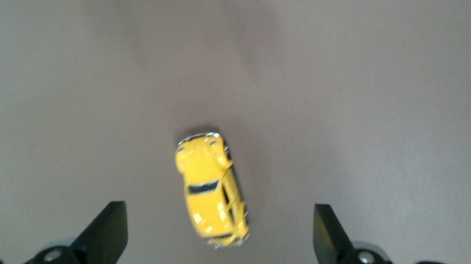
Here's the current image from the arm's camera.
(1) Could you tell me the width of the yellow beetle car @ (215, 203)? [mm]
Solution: 49mm.
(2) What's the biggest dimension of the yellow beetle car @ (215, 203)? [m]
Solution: 0.106m.
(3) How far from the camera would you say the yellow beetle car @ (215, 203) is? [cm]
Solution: 27.3cm.
